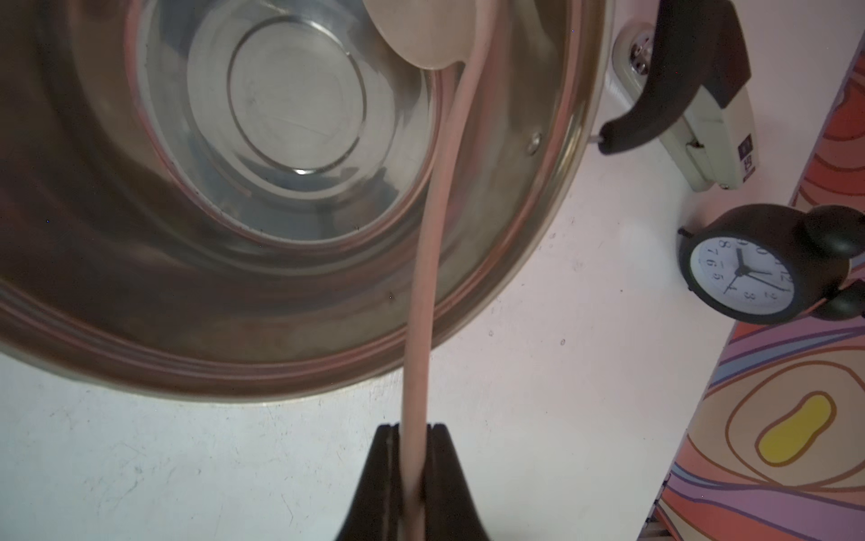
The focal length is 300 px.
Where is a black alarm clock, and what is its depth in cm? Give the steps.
Location: (764, 263)
Opposite edges: (771, 204), (771, 323)
Size in pixels = 323 - 204 = 119 px
Physical size ≈ 9.1 cm
Depth = focal length · physical size / size in pixels = 300 · 9.1 / 119 = 22.9 cm
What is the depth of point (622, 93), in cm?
24.9
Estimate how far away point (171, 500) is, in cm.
25.6
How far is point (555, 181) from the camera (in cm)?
12.7
